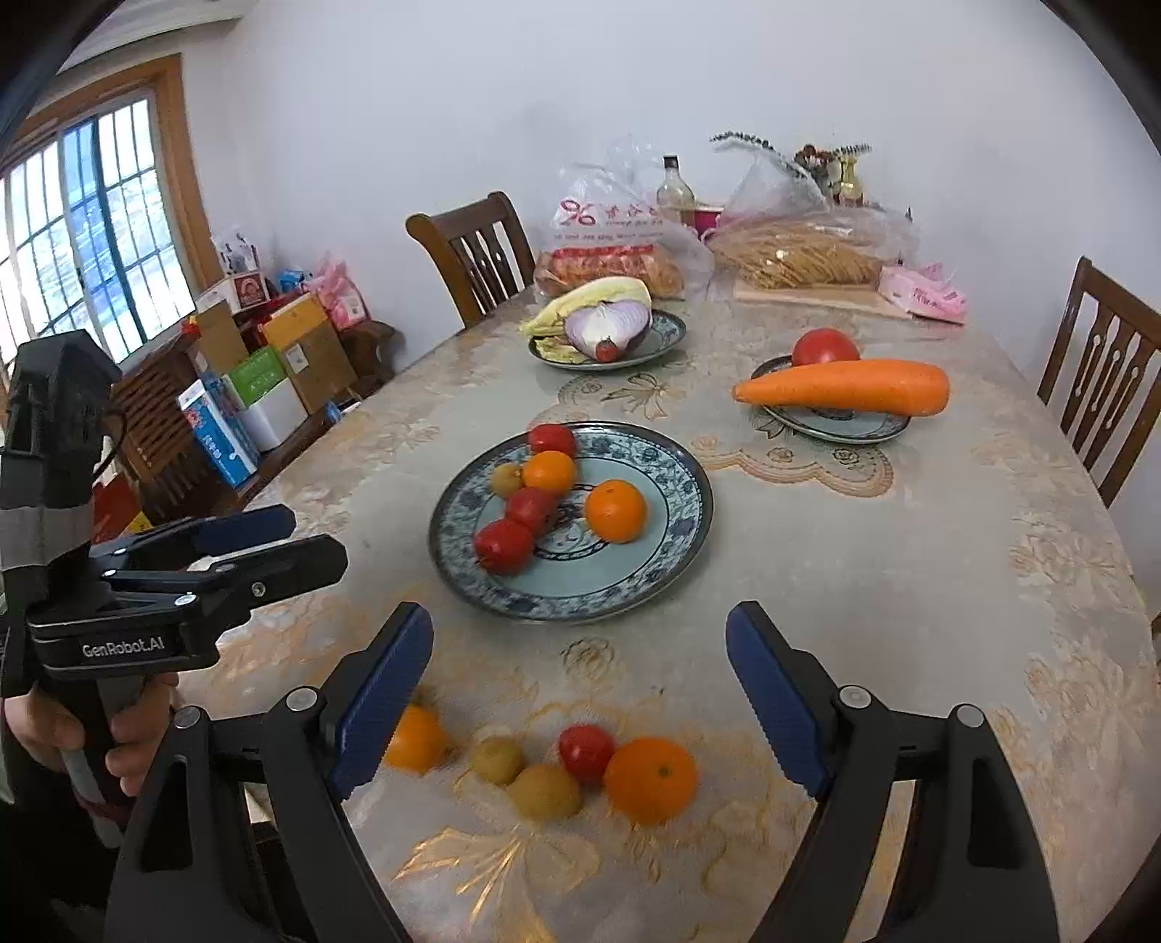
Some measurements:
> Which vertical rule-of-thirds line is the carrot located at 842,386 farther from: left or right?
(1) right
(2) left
(2) left
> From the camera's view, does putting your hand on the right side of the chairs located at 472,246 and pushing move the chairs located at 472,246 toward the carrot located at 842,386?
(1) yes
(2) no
(2) no
